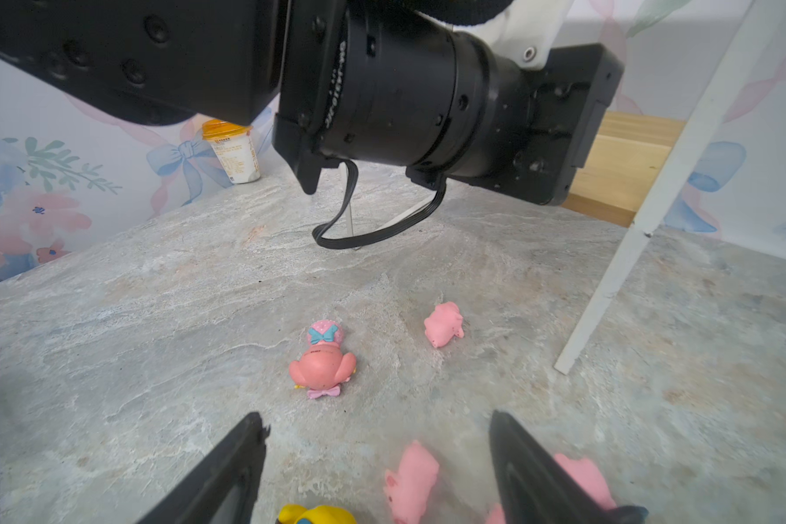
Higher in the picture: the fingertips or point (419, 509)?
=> the fingertips
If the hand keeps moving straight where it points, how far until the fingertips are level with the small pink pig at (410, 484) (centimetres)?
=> 5.0 centimetres
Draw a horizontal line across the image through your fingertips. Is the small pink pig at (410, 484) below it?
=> yes
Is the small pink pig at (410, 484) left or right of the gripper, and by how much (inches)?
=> 0.7 inches right
